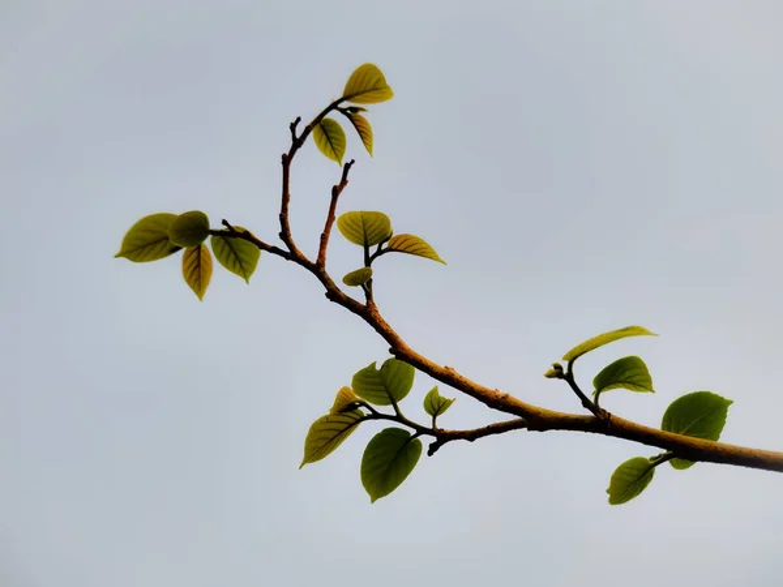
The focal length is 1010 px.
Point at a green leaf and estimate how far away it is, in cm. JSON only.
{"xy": [606, 341], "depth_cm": 70.2}
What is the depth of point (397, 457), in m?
0.801
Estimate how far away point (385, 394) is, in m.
0.802
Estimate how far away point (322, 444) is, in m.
0.816
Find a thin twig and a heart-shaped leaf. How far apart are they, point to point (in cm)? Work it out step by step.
Thin twig: at (333, 211), depth ≈ 79.1 cm
Heart-shaped leaf: at (696, 419), depth ≈ 75.9 cm
Offset across the image ≈ 31.8 cm
Depth offset = 79.1 − 75.9 = 3.2 cm
Straight-line distance = √(offset across the image² + depth offset²) = √(31.8² + 3.2²) = 32.0 cm
